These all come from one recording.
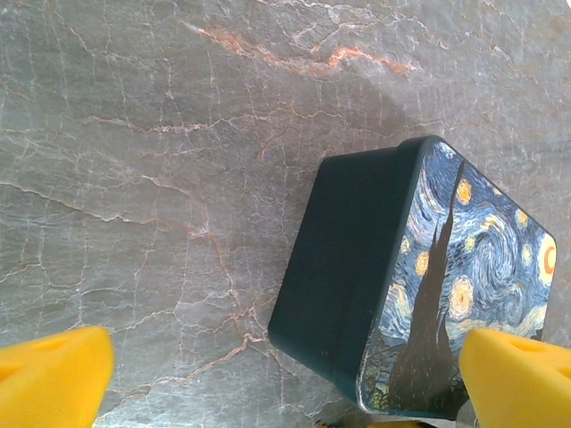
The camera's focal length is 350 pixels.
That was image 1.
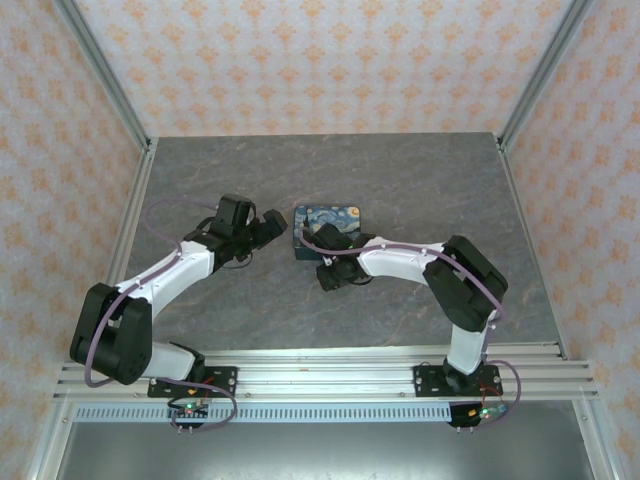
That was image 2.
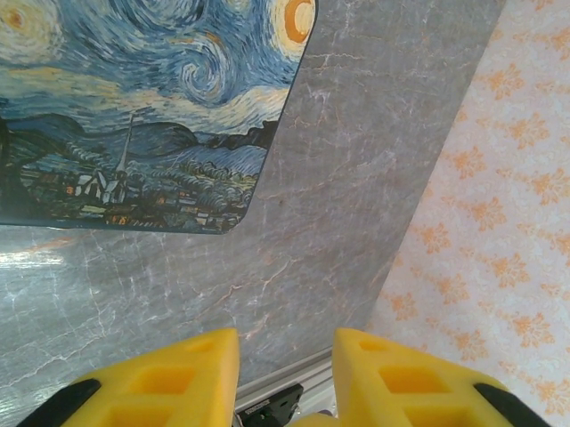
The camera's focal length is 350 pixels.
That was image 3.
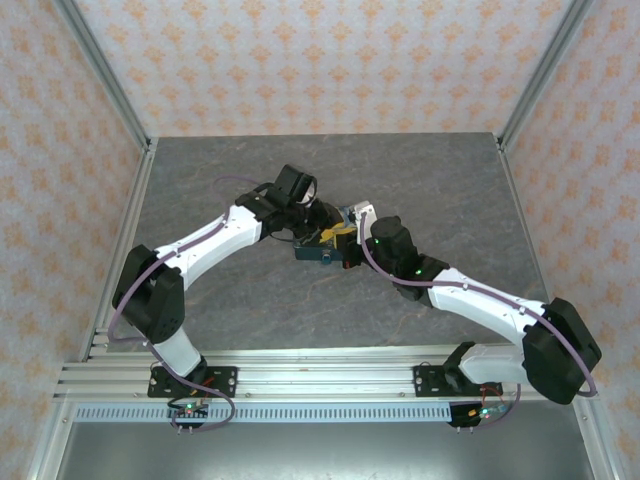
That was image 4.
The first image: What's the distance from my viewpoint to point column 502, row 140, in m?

0.356 m.

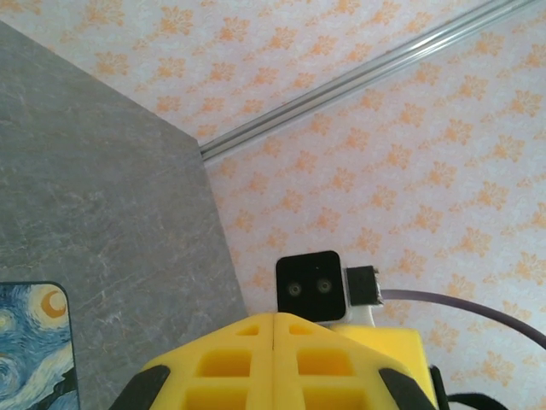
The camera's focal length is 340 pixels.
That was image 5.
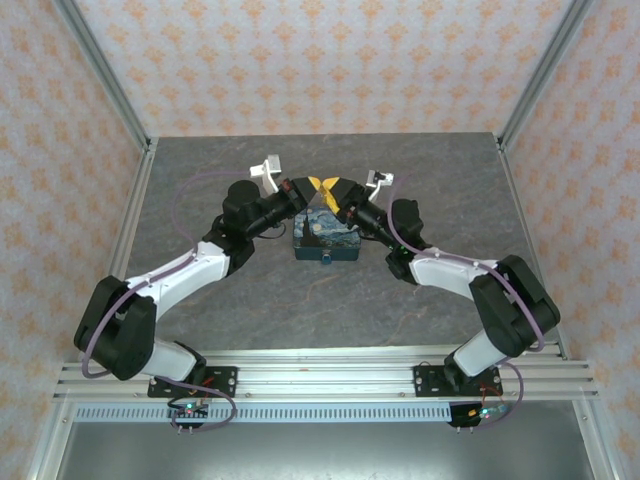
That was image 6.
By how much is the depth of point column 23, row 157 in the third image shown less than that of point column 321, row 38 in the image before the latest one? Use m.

0.511 m.

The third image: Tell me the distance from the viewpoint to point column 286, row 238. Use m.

0.357 m.

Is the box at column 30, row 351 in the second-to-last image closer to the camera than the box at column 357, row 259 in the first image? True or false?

False.

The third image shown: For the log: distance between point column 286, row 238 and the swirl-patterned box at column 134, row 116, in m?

0.246 m.

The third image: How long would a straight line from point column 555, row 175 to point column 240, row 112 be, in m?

0.567 m.

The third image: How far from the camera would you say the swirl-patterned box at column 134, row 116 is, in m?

0.126 m.

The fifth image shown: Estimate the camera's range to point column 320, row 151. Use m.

0.762 m.

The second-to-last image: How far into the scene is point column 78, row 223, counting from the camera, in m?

0.389 m.

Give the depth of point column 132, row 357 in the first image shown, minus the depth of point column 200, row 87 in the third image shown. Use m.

0.022 m.

